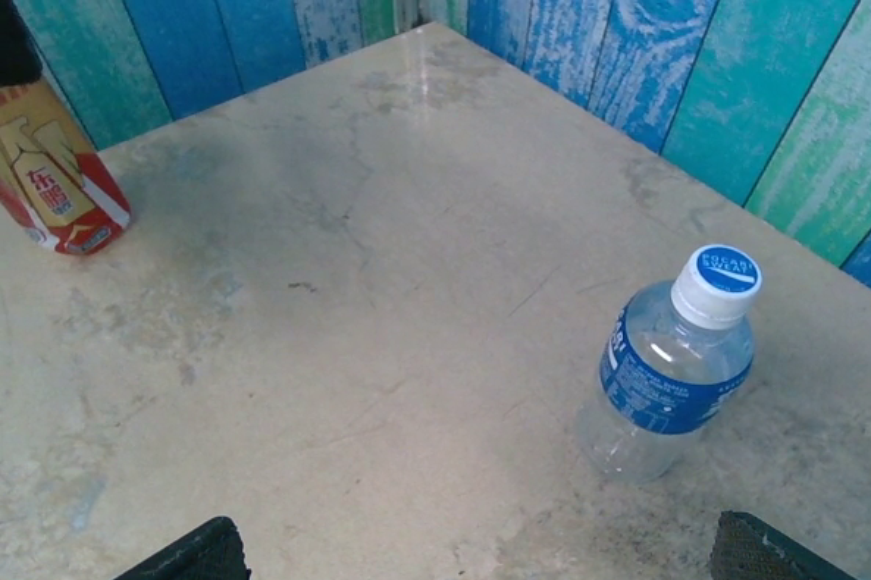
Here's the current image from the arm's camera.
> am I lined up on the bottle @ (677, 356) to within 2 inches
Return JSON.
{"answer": false}
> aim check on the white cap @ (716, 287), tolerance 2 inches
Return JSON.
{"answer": false}
